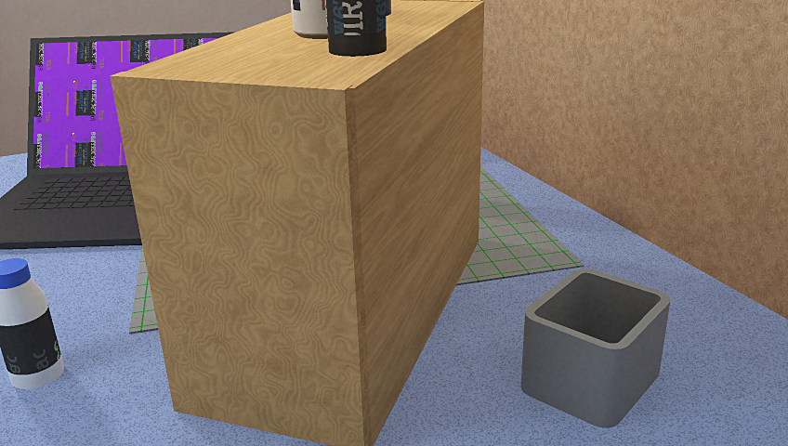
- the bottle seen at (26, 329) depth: 61.3 centimeters.
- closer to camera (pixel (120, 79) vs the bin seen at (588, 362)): Pixel (120, 79).
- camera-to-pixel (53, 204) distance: 97.4 centimeters.
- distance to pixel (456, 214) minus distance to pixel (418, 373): 10.1 centimeters.
